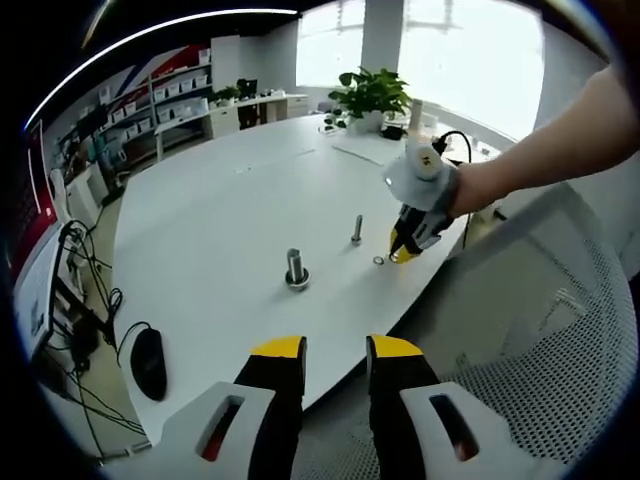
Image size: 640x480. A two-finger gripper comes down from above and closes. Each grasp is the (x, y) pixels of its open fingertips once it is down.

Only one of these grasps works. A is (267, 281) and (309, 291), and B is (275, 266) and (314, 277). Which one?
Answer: B

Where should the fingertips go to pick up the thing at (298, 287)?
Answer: [[278, 264], [313, 273]]

